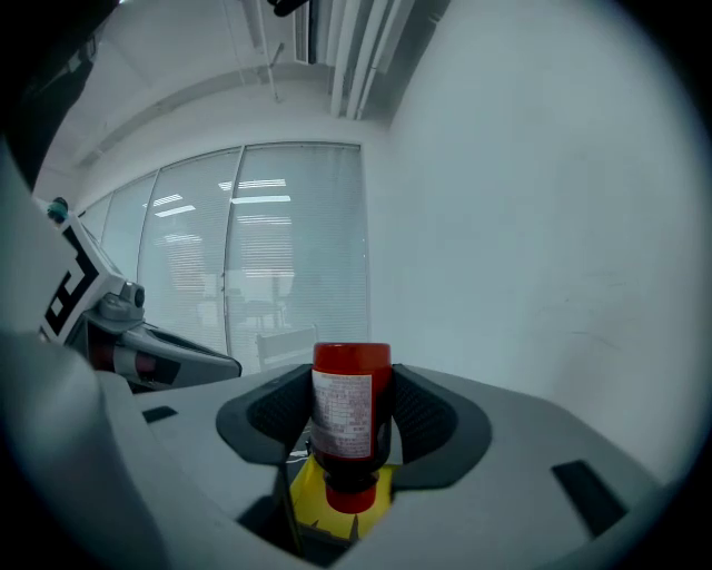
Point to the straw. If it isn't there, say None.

None

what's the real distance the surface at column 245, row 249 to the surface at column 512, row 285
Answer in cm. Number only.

151.4

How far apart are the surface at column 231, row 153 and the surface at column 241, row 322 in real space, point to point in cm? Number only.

152.4

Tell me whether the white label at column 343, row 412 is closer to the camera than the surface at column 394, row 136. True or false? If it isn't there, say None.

True.

